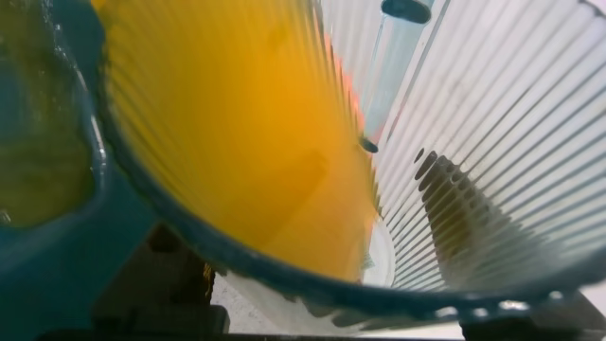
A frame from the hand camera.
- how far away is the spot at pixel (16, 150) from the camera in this shot
- roughly 0.14m
- How far is the spot at pixel (55, 99) from me, looking through this camera?
- roughly 0.15m
- Tell me the distance from the viewpoint to the spot at pixel (28, 125).
- roughly 0.15m
- Checking: how far is the spot at pixel (16, 136) from the spot at pixel (85, 52)?
- roughly 0.05m
- What distance separates the spot at pixel (80, 64) from the spot at pixel (28, 125)?
- roughly 0.04m
- Distance from the spot at pixel (55, 99) to the spot at pixel (28, 149)?
- roughly 0.03m
